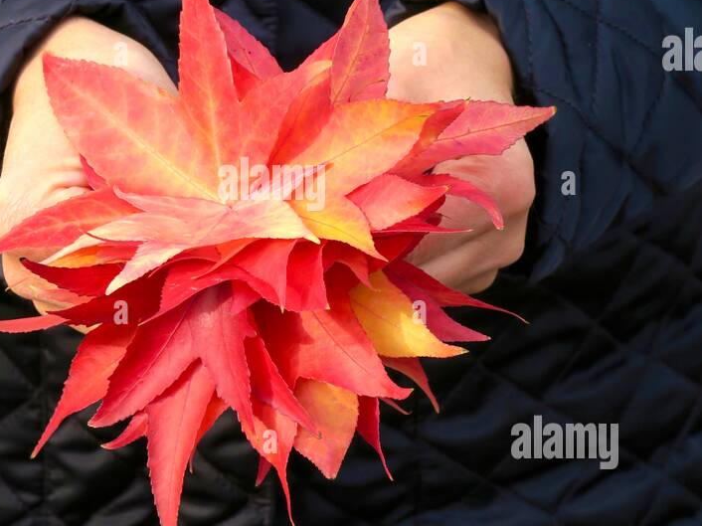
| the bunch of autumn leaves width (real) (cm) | 19.0 |
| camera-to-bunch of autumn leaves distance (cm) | 70.0 |
